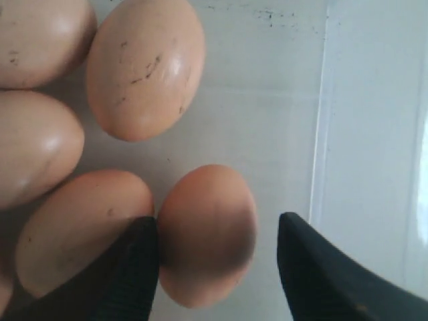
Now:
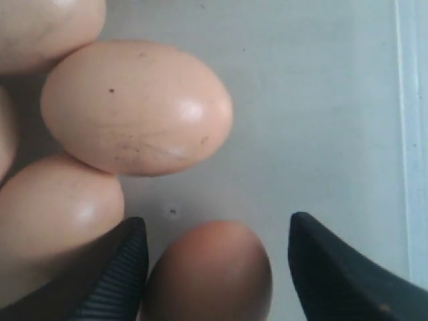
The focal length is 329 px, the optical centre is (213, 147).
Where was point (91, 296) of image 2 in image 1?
on the gripper
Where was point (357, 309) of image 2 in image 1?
on the gripper
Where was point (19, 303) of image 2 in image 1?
on the gripper
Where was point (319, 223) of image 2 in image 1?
on the gripper
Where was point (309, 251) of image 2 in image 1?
on the gripper
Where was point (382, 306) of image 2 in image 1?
on the gripper
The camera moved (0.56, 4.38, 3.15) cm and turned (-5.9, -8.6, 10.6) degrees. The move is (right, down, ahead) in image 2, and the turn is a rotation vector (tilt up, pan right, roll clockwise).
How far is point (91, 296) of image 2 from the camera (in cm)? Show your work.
In image 1: it moves with the camera, so can't triangulate
Depth ≈ 7.1 cm
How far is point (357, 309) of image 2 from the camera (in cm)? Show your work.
In image 1: it moves with the camera, so can't triangulate
Depth ≈ 6.9 cm
